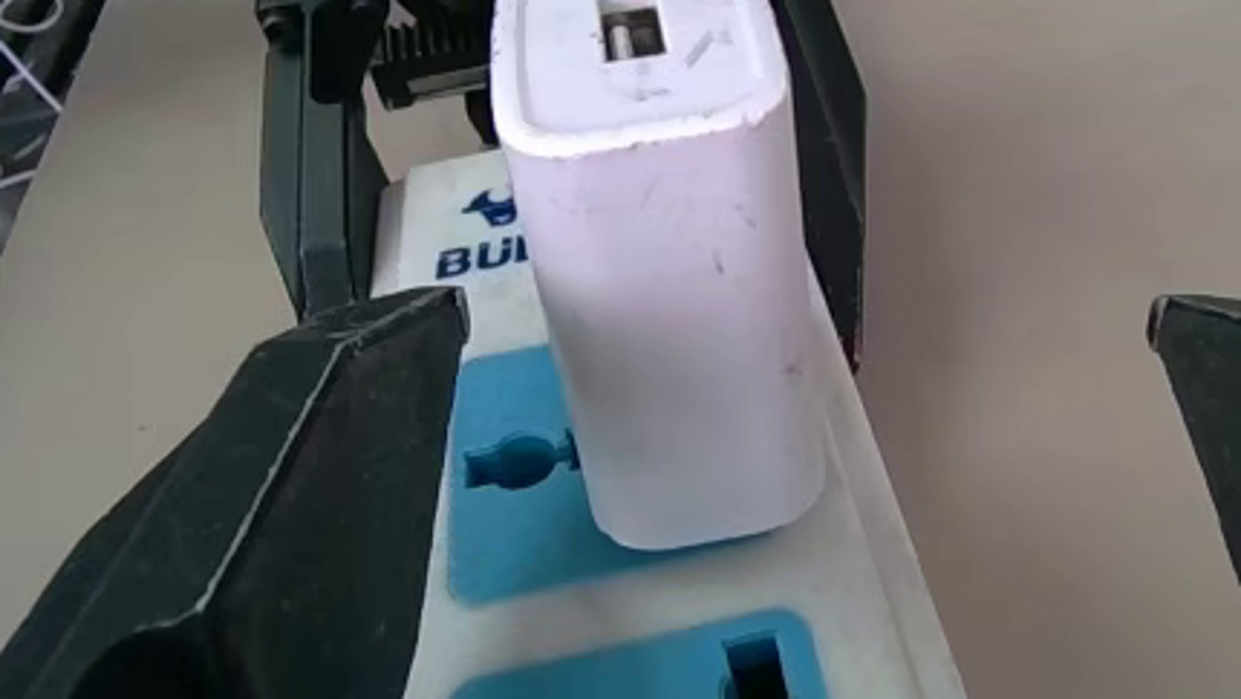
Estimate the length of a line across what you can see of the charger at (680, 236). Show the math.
Actual size ≈ 2.3 cm
Edges: (528, 258), (800, 219)
Size in pixels = √((800 - 528)² + (258 - 219)²) = 275 px
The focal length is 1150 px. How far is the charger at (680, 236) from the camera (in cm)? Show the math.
Depth = focal length × actual size / size in pixels = 1150 × 2.3 / 275 = 9.6 cm
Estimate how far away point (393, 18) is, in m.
0.17
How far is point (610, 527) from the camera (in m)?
0.11
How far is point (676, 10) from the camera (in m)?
0.10
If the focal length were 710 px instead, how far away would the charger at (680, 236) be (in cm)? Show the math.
Depth = focal length × actual size / size in pixels = 710 × 2.3 / 275 = 5.9 cm
